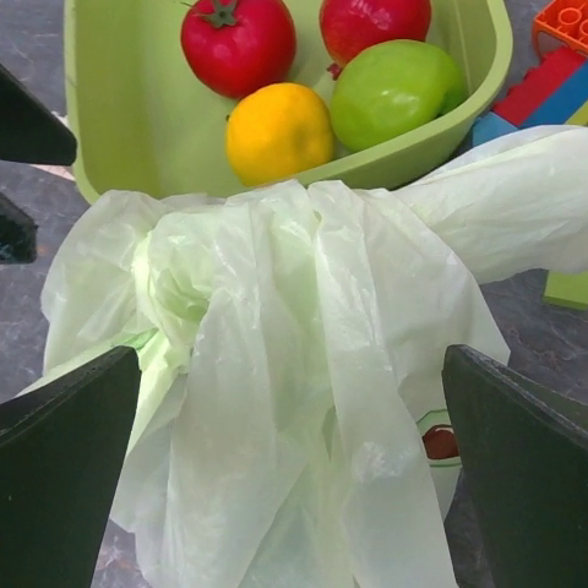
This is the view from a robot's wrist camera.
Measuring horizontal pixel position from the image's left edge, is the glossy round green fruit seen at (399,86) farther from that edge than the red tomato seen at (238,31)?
yes
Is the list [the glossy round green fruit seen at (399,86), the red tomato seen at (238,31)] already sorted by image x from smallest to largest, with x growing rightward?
no
